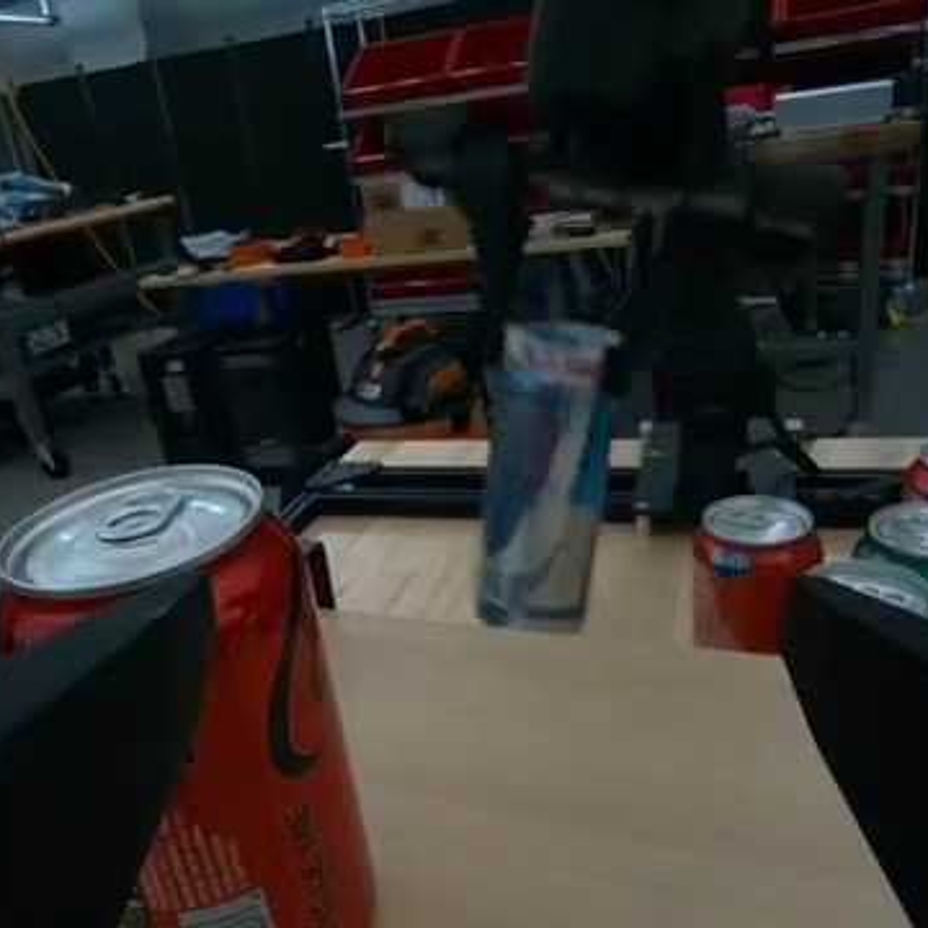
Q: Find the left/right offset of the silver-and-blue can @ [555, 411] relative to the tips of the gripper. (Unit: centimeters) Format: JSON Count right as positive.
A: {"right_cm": 3.9}
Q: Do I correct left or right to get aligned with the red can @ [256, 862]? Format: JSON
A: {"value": "left"}
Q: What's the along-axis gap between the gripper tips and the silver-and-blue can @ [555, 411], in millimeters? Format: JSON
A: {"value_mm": 228}
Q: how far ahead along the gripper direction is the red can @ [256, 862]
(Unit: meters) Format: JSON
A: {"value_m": 0.039}
